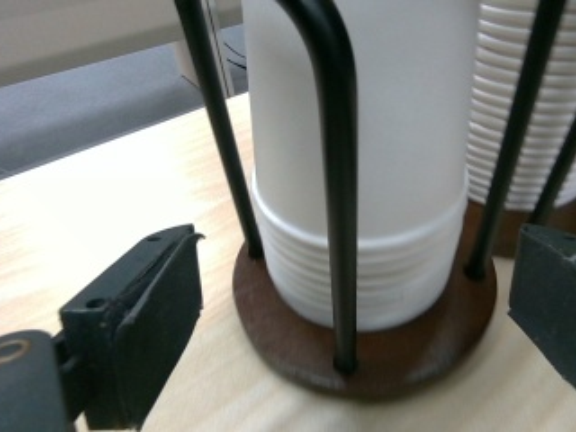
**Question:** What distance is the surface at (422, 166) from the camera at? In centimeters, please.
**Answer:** 9.7cm.

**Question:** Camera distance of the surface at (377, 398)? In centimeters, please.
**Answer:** 13.0cm.

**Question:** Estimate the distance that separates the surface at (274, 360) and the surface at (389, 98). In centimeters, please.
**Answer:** 9.5cm.

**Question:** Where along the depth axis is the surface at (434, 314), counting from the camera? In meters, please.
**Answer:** 0.138m.

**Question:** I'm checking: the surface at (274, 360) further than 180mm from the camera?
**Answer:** Nope.

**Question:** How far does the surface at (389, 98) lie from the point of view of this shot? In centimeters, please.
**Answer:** 8.4cm.

